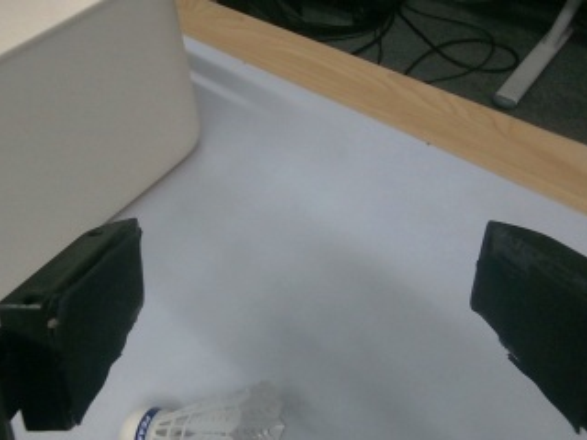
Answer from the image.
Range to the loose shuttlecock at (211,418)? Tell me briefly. Approximately 17.5 centimeters.
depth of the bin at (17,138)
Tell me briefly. The depth is 19.0 centimeters.
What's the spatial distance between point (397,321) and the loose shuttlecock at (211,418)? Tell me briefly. Straight line: 12.9 centimeters.
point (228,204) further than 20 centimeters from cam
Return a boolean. true
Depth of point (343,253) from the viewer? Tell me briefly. It's about 27.8 centimeters away.
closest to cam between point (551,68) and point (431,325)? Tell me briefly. Point (431,325) is closest.
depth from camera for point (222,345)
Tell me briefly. The depth is 24.2 centimeters.
